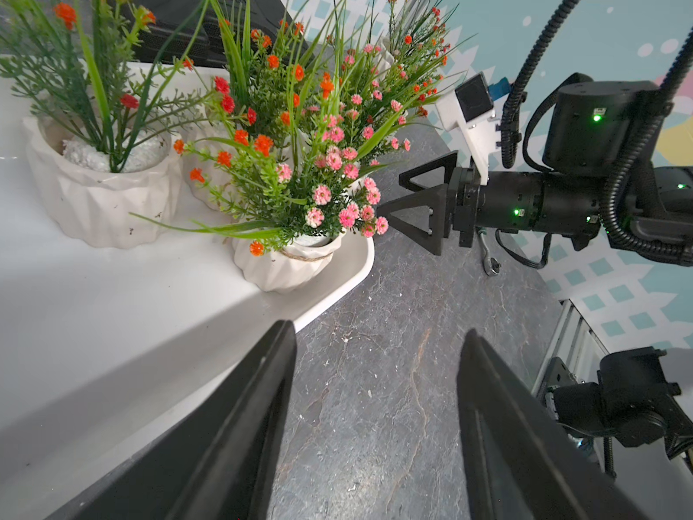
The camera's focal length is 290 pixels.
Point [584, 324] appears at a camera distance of 0.629 meters.
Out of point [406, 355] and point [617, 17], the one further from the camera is point [617, 17].
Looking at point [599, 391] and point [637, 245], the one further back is point [599, 391].
